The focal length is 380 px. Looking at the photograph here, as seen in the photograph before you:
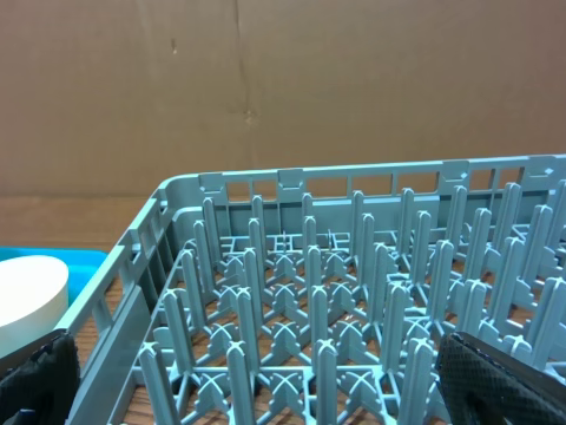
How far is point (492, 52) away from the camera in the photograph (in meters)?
0.509

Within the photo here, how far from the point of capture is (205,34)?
1.780 ft

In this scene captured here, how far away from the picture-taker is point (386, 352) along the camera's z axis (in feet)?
0.939

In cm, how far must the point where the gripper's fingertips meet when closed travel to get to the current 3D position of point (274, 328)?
23.7

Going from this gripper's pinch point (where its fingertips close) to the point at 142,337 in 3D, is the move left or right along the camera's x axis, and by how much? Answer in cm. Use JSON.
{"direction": "left", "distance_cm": 11.6}

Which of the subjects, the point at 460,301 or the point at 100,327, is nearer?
the point at 100,327

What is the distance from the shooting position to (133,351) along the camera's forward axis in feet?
1.008

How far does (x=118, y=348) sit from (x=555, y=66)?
599 mm

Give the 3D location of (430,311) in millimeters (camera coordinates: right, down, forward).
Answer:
(128, 85, 340)

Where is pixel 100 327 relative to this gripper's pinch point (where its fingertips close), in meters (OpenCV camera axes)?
(-0.128, 0.050, 0.178)

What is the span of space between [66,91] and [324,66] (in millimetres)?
422

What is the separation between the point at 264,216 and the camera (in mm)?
464

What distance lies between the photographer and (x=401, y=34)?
0.512 m

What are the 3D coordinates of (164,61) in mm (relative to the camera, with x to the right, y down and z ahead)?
(-180, -228, 567)

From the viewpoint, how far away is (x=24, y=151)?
2.202 feet

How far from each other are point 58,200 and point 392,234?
591 mm

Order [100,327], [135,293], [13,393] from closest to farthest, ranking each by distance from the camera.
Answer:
1. [13,393]
2. [100,327]
3. [135,293]

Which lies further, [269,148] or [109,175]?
[109,175]

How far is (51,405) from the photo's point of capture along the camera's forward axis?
0.081 m

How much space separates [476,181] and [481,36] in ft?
0.624

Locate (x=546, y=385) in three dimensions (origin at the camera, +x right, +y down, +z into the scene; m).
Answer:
(0.045, 0.030, 0.068)

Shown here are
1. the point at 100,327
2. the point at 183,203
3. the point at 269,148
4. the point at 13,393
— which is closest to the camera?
the point at 13,393

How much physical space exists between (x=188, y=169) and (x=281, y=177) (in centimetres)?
24.7

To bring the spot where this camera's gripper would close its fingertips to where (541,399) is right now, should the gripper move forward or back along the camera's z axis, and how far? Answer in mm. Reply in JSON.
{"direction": "back", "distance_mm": 29}

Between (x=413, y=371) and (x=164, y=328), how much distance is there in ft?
0.653

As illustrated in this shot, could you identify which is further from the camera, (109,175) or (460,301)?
(109,175)

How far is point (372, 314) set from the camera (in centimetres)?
33.6
